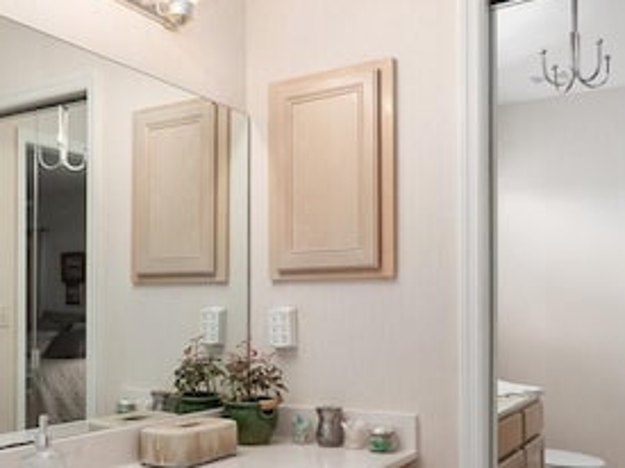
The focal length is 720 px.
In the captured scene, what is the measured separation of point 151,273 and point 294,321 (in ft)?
1.61

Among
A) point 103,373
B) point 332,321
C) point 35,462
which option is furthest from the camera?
point 332,321

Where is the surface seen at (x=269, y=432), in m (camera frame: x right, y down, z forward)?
(-0.14, 0.62, 2.19)

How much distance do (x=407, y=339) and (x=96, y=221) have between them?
3.11ft

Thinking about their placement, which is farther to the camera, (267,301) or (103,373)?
(267,301)

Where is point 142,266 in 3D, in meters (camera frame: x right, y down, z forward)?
(-0.50, 0.10, 2.05)

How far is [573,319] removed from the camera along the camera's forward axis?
2.03m

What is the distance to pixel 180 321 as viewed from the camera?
2.16 m

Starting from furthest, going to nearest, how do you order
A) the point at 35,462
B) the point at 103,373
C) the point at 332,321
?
the point at 332,321
the point at 103,373
the point at 35,462

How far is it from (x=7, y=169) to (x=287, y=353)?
106 cm

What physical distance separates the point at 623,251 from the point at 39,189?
1.51 meters

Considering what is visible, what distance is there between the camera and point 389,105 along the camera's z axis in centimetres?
219

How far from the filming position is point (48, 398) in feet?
5.55

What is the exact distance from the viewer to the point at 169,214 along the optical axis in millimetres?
2140

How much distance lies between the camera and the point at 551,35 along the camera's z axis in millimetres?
2114

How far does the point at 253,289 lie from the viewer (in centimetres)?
238

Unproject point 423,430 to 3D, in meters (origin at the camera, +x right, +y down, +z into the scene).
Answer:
(0.31, 0.57, 2.06)

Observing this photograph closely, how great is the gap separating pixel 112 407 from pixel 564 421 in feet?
4.08

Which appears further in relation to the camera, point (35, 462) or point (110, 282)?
point (110, 282)

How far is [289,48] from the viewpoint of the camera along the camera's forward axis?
7.87 ft

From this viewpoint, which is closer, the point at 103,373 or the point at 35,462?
the point at 35,462

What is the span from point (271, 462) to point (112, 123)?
3.38 feet

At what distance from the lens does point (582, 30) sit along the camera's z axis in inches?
81.9
